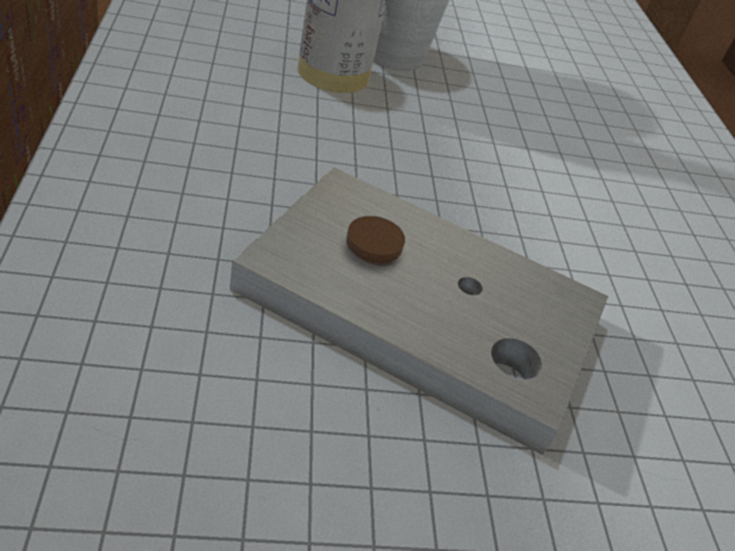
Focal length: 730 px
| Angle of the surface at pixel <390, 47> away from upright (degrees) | 7 degrees |
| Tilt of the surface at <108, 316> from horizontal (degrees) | 0 degrees |
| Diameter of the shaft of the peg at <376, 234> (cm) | 3cm |
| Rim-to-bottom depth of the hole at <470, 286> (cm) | 1cm |
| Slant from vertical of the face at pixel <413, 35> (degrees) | 7 degrees |
